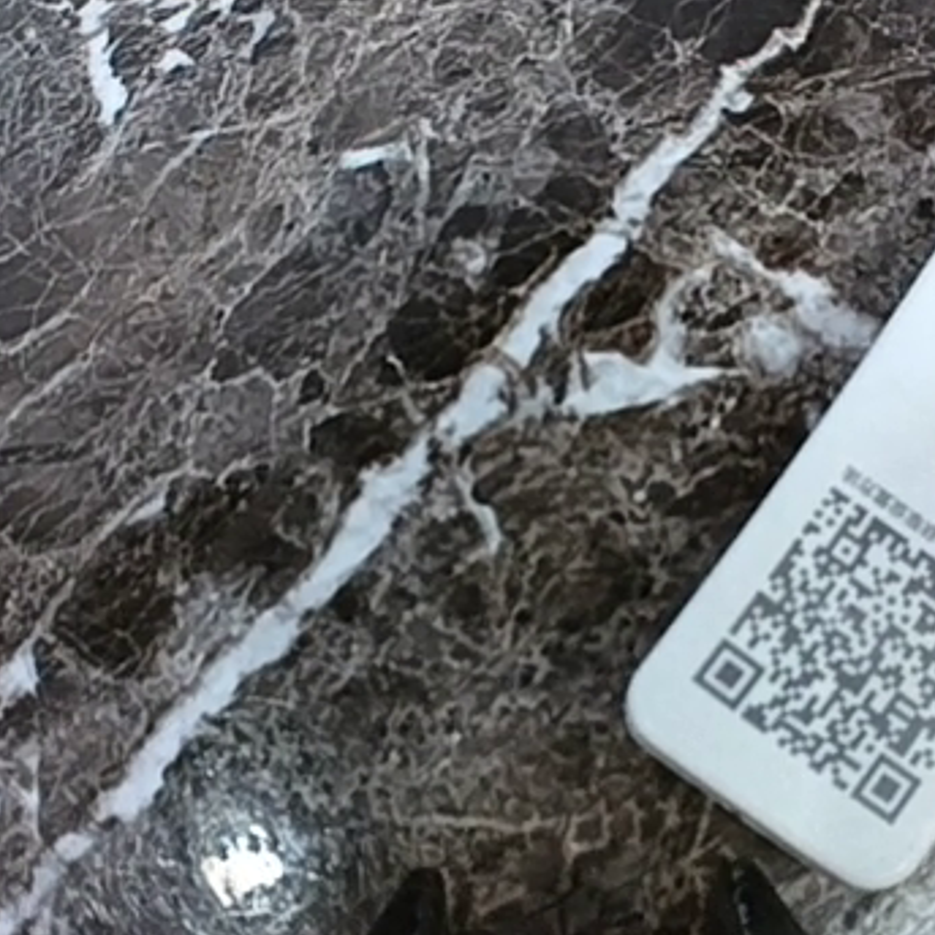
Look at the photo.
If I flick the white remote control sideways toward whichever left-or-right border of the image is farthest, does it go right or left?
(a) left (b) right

a

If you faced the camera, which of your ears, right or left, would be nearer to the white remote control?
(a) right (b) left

b

